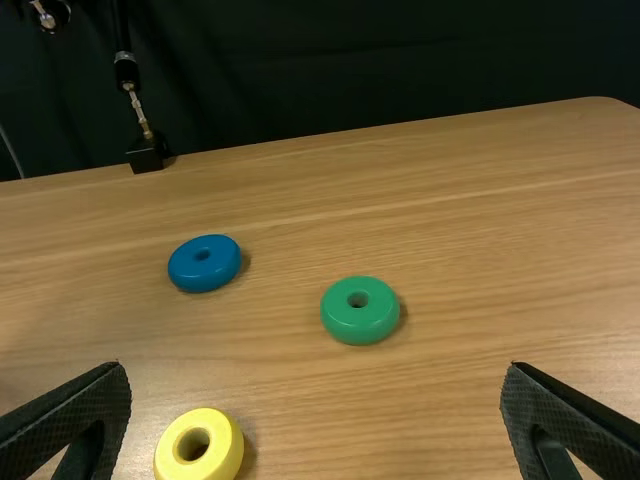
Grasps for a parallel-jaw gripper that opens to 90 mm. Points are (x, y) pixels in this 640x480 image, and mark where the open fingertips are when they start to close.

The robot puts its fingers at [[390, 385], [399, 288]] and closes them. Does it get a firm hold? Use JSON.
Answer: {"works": false, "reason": "slips"}

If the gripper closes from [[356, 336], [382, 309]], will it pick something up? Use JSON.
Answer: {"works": false, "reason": "too_narrow"}

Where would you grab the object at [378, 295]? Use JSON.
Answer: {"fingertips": [[307, 319], [413, 312]]}

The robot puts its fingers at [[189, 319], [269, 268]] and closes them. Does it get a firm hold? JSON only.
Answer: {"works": false, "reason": "misses"}

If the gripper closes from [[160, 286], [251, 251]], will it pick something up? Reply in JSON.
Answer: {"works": true}

